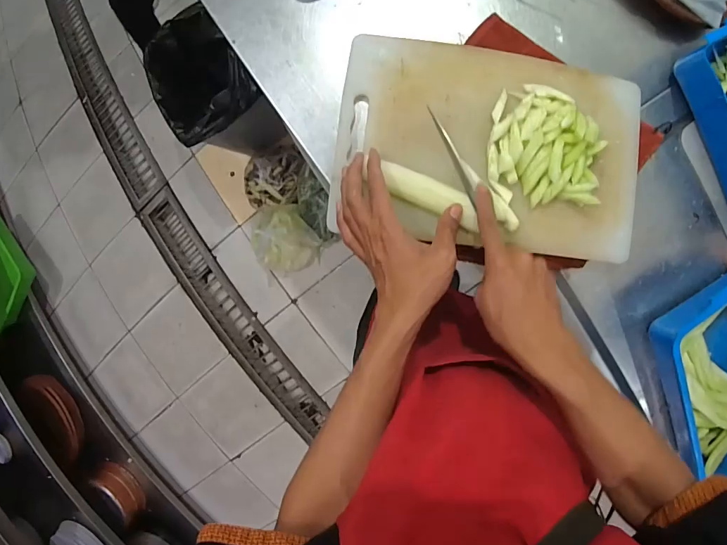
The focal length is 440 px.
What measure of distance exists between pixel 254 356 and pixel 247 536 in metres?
1.278

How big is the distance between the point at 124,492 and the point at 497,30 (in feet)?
6.024

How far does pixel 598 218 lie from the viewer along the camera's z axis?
1.447 ft

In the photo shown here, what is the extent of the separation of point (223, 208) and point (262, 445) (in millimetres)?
869

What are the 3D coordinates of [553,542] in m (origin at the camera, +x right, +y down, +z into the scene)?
(0.122, 0.188, 0.234)

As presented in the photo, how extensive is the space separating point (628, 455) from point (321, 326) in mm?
1213

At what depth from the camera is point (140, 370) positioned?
153.5cm

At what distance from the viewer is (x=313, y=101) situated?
1.520ft

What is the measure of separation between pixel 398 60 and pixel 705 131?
0.405 meters

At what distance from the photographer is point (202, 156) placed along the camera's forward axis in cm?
141.8

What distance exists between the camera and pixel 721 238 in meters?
0.456

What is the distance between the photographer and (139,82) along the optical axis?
4.437 ft

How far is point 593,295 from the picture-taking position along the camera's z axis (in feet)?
1.596

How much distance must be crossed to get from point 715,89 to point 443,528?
0.528 metres

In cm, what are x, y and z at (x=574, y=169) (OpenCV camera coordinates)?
(22.2, -11.4, 41.6)

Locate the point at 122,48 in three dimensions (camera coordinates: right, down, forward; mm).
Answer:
(-1006, -872, 1364)

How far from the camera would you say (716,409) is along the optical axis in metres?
0.442

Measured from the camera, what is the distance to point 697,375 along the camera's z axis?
1.474 feet
